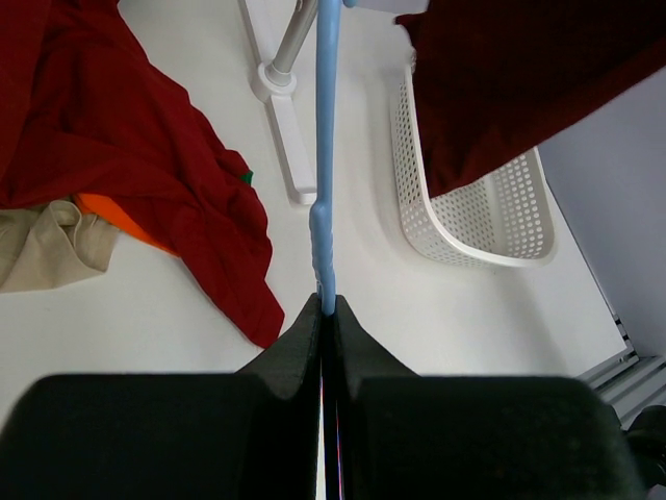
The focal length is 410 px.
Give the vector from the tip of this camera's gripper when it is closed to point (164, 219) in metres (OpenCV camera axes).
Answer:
(-0.165, -0.053, 0.250)

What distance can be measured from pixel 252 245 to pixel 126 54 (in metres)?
0.23

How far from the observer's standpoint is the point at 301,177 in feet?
1.64

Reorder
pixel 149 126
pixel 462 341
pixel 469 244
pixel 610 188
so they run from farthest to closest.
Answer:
1. pixel 610 188
2. pixel 469 244
3. pixel 462 341
4. pixel 149 126

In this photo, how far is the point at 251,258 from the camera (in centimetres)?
44.0

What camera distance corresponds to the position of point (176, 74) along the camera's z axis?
1.636 feet

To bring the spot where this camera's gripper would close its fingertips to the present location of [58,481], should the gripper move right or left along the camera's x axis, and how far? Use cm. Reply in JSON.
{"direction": "left", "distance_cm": 1.8}

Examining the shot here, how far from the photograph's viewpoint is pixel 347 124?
59.8 centimetres

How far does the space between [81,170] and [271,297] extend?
0.698 feet

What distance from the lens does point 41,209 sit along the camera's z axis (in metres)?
0.37

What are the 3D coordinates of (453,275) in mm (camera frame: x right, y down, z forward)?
(170, 31, 582)

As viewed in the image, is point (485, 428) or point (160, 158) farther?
point (160, 158)

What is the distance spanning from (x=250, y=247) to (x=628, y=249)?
0.70 metres

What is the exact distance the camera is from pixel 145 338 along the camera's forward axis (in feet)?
1.25

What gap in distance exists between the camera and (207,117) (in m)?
0.50

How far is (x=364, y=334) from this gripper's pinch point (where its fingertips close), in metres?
0.05

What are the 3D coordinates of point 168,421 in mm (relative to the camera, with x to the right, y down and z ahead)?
(-13, 13, 32)

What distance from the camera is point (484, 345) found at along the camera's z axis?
0.56 m

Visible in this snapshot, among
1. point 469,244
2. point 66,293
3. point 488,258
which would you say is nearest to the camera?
point 66,293

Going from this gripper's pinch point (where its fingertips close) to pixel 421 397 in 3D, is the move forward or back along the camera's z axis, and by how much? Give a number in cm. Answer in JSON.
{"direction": "back", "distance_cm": 11.6}

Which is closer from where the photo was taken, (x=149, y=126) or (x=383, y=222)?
(x=149, y=126)

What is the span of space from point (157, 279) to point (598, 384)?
2.222ft

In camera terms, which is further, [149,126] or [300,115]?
[300,115]

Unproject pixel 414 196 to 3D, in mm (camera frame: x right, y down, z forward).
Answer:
(101, -72, 513)

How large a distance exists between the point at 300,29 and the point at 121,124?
0.729 ft

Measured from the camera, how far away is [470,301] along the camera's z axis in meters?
0.58

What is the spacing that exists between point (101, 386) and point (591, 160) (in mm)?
915
